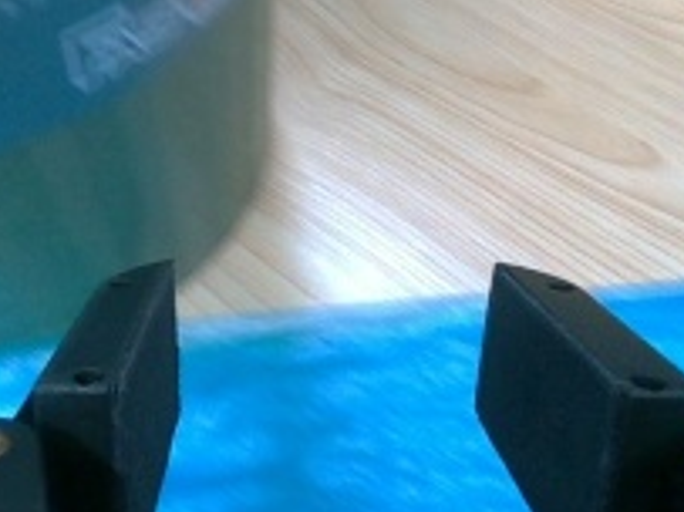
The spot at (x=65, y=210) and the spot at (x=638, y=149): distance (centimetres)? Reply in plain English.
I'd say 16.6 centimeters.
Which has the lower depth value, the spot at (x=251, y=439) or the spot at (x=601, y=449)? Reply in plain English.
The nearer one is the spot at (x=601, y=449).
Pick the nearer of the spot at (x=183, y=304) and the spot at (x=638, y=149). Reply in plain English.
It looks like the spot at (x=183, y=304) is nearer.
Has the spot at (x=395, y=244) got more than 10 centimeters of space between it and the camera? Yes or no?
yes
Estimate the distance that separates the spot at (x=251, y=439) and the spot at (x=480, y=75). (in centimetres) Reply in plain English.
They're about 14.1 centimeters apart.
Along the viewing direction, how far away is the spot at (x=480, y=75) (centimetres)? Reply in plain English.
The spot at (x=480, y=75) sits about 24.5 centimeters away.
